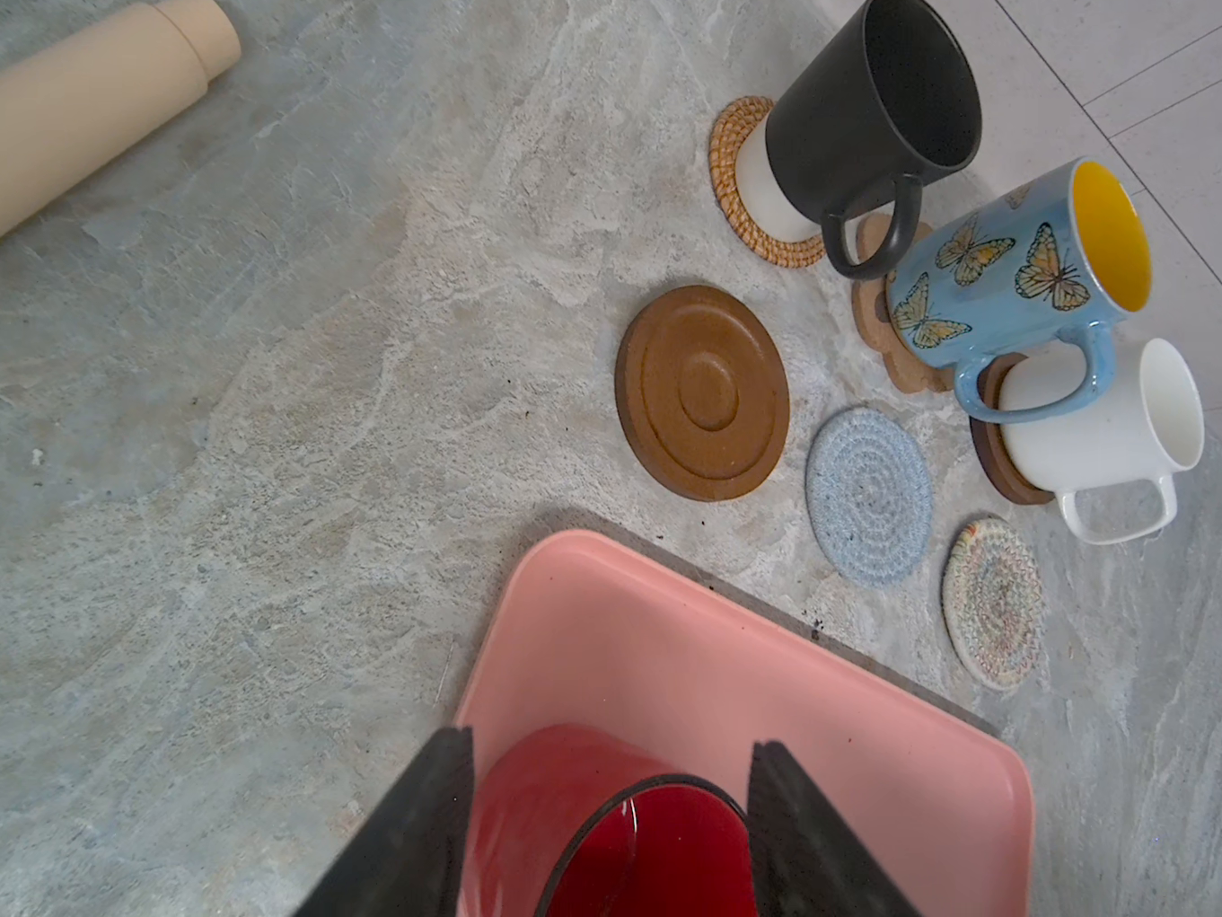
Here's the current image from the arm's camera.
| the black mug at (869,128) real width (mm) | 84 |
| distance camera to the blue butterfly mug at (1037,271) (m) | 0.33 |
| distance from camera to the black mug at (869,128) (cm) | 28 |
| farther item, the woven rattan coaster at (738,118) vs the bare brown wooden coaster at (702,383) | woven rattan coaster |
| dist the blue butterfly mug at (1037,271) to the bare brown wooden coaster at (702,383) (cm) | 19 |
